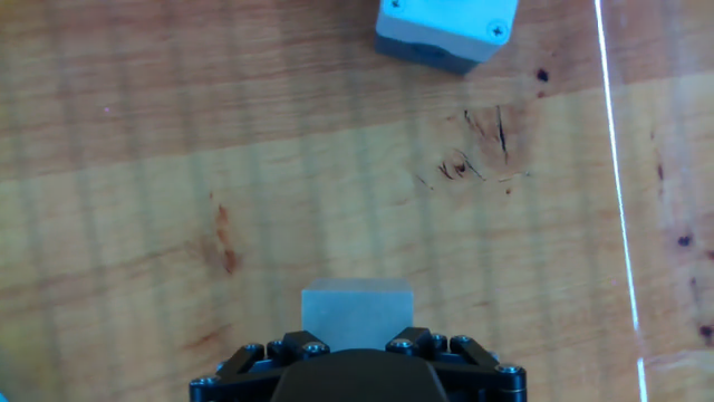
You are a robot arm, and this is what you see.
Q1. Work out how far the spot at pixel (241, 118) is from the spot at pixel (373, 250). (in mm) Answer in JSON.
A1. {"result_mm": 136}

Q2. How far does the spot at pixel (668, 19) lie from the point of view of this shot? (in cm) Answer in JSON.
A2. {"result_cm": 37.9}

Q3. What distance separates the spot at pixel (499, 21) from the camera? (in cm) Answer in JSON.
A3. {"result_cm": 28.9}

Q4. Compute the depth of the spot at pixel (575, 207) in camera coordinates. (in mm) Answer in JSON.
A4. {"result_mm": 381}

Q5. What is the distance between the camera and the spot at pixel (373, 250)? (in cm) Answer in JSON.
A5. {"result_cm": 37.5}

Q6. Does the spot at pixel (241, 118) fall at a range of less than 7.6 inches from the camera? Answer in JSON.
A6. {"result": false}

